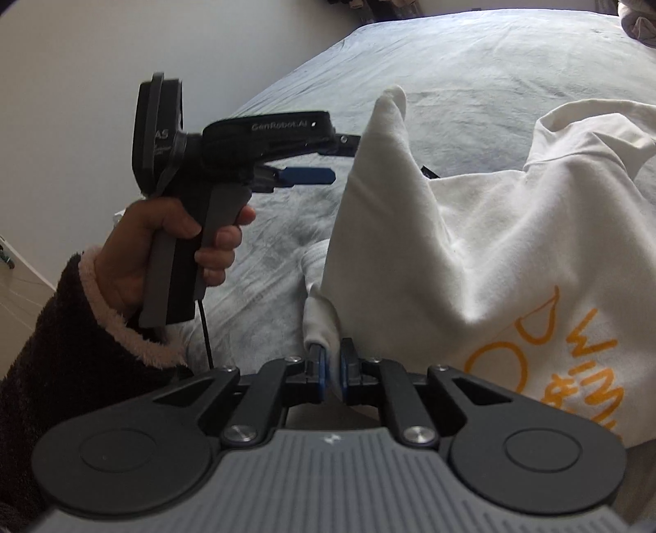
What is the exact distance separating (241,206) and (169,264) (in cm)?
6.4

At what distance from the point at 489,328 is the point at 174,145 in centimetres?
19.6

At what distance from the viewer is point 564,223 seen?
0.433 ft

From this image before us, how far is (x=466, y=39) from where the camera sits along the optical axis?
60.5cm

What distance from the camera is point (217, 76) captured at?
151.4cm

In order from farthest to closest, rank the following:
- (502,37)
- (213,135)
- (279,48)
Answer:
(279,48) → (502,37) → (213,135)

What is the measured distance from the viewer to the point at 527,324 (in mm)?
127

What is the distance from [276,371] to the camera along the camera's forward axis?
0.306 feet

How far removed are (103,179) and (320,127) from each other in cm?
168.8

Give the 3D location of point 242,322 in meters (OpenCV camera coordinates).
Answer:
(-0.085, 0.049, 0.289)

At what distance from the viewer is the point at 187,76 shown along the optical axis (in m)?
1.385

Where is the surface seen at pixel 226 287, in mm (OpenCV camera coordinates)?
(-121, 18, 343)

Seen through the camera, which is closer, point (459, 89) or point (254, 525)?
point (254, 525)

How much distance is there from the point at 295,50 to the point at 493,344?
93.25 inches

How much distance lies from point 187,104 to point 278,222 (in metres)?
1.624

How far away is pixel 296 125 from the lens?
0.514ft

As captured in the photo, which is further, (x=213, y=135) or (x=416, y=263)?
(x=213, y=135)

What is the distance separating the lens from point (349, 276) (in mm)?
150

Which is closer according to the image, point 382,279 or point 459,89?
point 382,279

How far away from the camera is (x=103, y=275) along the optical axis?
179 millimetres

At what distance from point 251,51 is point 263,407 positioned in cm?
219.0

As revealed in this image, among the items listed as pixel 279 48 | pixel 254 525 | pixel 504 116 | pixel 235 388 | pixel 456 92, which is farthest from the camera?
pixel 279 48

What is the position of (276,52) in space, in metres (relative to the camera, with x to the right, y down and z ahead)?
(-0.374, -1.536, 1.701)
